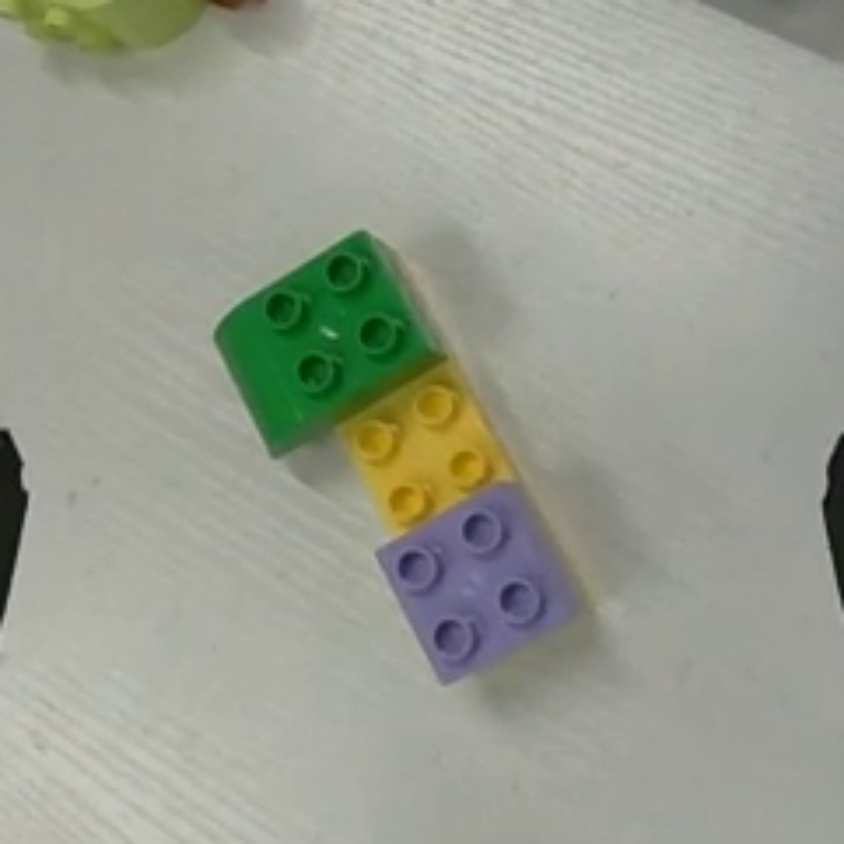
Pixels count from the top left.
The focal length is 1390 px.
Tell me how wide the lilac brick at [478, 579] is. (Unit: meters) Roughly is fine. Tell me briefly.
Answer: For the lilac brick at [478, 579], the width is 0.03 metres.
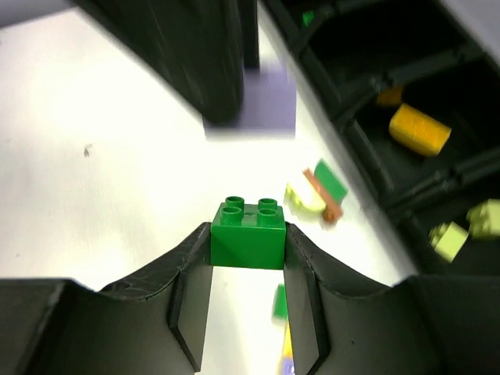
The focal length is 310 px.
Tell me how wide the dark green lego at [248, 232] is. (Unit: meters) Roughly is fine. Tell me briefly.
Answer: For the dark green lego at [248, 232], the width is 0.03 metres.
